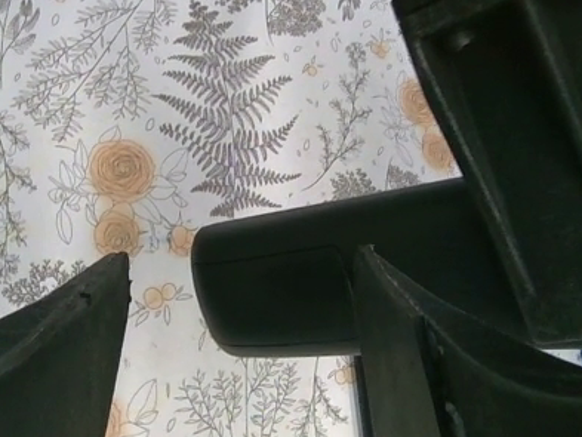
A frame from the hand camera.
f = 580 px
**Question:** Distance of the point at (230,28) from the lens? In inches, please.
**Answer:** 15.8 inches, roughly.

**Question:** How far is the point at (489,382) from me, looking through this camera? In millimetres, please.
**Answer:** Estimated at 72 millimetres.

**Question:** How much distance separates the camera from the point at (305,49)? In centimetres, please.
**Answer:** About 42.3 centimetres.

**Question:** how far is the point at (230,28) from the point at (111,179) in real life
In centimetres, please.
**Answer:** I'd say 14.1 centimetres.

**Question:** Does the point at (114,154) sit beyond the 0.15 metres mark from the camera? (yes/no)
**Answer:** Yes.

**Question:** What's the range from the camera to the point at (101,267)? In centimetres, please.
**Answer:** About 12.8 centimetres from the camera.

